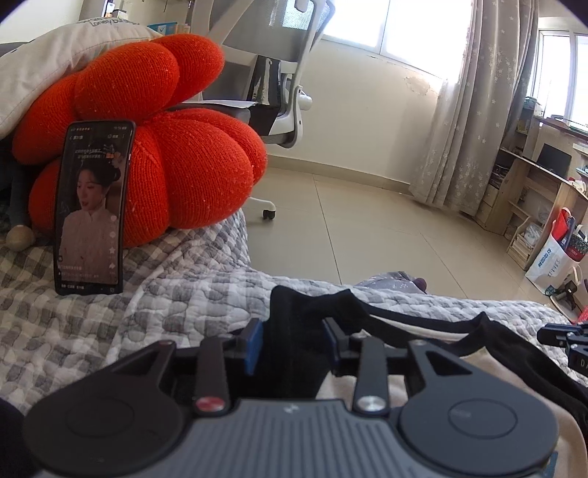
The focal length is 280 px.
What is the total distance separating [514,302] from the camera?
31.4 centimetres

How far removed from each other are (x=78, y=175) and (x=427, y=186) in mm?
2132

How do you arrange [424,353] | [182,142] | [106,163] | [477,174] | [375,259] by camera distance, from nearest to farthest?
[424,353], [106,163], [182,142], [375,259], [477,174]

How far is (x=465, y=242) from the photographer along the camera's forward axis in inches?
61.27

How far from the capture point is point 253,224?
1.22m

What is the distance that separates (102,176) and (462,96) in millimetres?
2171

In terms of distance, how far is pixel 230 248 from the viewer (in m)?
0.41

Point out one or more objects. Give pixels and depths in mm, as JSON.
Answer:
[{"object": "red knitted cushion", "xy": [165, 147], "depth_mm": 253}, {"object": "phone", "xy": [92, 210], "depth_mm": 196}]

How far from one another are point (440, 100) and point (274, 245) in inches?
67.32

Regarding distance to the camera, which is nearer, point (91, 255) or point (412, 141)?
point (91, 255)

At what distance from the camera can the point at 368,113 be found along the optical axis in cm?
182.3

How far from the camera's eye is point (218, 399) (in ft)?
0.20

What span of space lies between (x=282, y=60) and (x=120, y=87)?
696 mm

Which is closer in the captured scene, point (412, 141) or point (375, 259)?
point (375, 259)

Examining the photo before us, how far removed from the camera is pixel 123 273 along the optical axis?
24.2 cm

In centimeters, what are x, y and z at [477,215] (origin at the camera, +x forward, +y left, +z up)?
(197.1, -162.8, 38.0)

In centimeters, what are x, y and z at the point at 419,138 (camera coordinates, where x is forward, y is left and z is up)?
(188.9, -104.6, 97.2)

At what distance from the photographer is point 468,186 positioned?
72.52 inches
